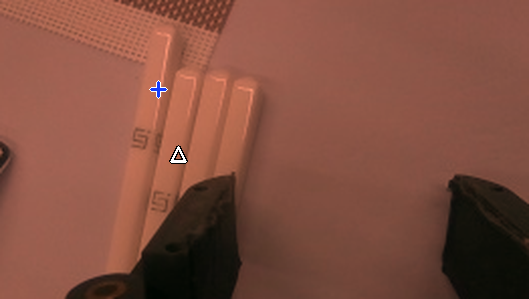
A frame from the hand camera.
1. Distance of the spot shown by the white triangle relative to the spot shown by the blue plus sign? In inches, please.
They're about 0.8 inches apart.
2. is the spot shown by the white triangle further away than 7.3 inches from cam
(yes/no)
No
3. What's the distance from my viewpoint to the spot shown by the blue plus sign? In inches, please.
4.7 inches.
